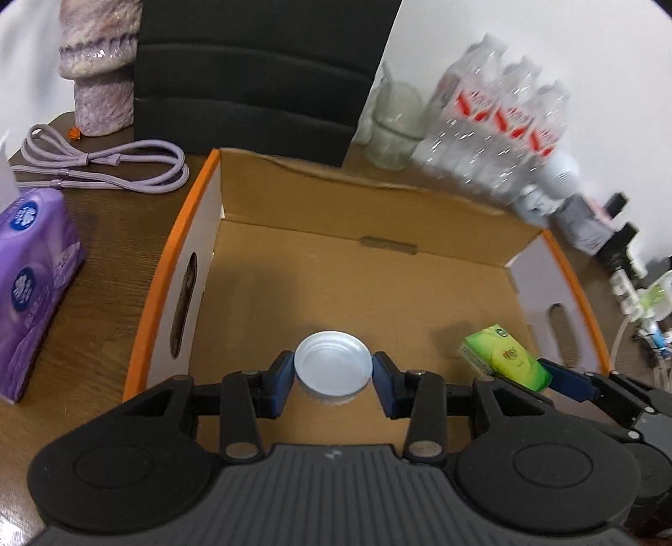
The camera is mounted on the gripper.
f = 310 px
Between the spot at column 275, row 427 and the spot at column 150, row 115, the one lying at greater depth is the spot at column 150, row 115.
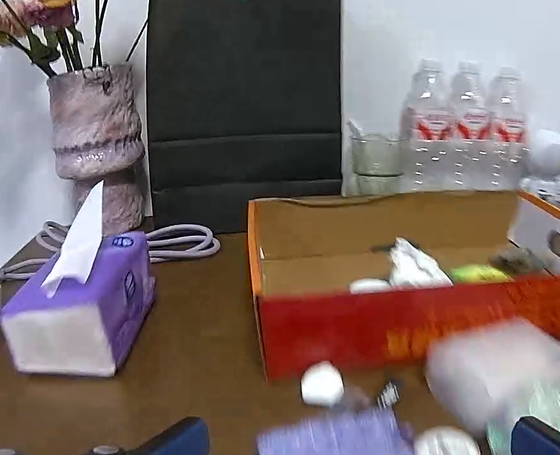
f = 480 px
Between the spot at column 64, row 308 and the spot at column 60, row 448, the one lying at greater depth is the spot at column 64, row 308.
